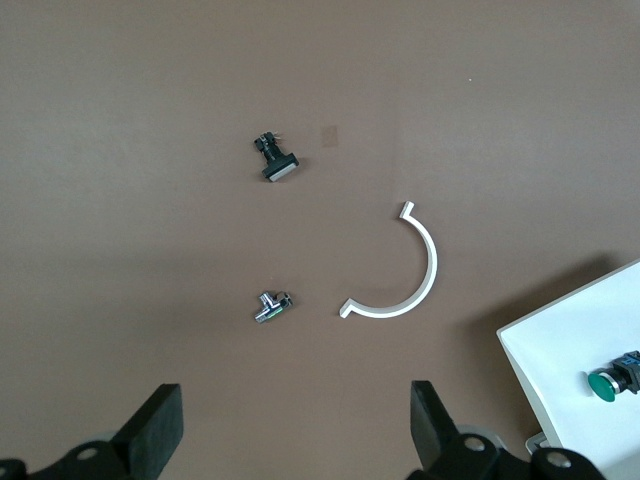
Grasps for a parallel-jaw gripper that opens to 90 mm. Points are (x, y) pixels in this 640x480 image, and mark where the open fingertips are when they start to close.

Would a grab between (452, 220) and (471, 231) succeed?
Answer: No

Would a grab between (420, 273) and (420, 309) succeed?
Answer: No

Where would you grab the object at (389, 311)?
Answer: [[413, 282], [432, 293]]

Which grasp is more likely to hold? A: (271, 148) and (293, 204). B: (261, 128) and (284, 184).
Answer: B

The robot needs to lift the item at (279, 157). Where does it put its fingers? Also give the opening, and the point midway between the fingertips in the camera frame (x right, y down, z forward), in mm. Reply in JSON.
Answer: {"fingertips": [[257, 167], [287, 146]], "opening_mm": 52, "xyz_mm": [-72, -125, 553]}

